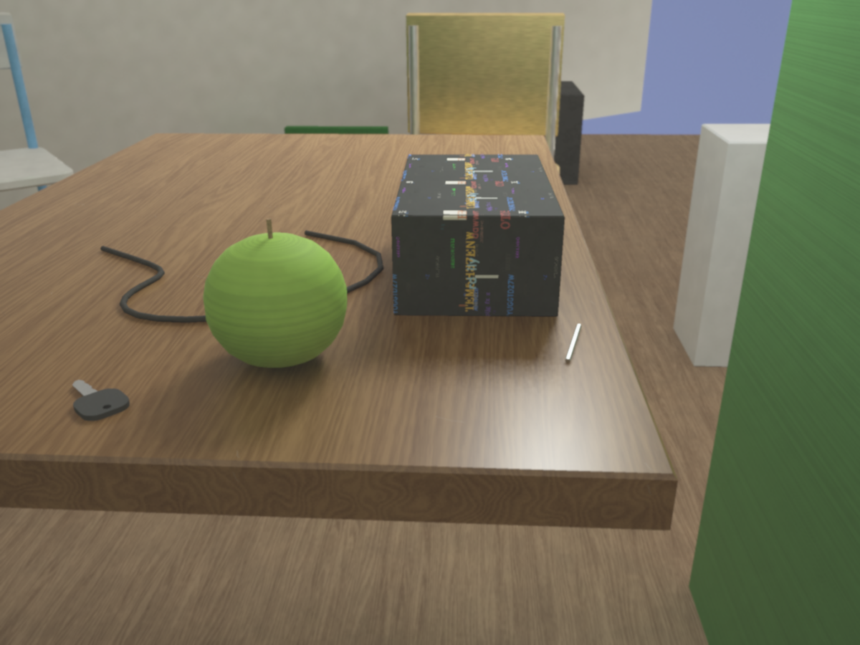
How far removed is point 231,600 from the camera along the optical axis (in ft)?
4.167

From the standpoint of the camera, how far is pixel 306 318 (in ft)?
1.228

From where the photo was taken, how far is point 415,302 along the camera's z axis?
463 millimetres

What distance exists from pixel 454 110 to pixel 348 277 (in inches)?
66.70

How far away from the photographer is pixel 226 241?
60.0 cm

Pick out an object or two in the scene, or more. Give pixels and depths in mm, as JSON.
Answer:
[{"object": "box", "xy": [476, 237], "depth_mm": 445}]

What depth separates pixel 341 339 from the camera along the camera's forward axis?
438 millimetres

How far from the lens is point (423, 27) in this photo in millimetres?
2044

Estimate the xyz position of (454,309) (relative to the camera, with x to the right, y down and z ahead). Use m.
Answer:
(0.015, -0.008, 0.465)

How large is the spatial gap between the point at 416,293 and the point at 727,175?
5.071 feet

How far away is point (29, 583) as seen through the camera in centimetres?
130.9

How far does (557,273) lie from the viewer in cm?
45.3

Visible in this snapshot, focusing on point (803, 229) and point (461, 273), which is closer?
point (461, 273)

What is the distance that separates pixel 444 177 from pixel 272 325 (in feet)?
0.666

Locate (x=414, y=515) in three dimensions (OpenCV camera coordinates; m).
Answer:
(-0.007, 0.085, 0.334)

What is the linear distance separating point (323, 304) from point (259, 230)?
0.269m

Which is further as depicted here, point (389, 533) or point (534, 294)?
point (389, 533)
